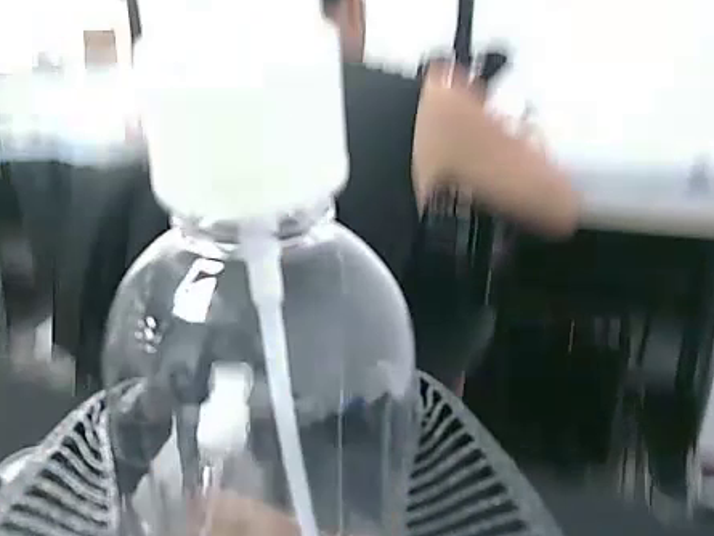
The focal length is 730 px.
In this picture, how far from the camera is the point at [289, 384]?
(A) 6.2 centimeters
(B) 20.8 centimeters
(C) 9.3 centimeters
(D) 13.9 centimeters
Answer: (C)
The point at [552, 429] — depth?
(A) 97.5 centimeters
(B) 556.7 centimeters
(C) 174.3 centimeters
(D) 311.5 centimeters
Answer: (C)
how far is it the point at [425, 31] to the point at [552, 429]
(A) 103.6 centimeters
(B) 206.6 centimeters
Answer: (A)
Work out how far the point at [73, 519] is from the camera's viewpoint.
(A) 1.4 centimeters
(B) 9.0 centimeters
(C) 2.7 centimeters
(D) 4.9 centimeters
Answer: (B)
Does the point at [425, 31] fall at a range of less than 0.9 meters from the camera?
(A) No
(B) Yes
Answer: (A)
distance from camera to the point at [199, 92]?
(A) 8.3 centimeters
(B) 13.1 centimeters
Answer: (A)
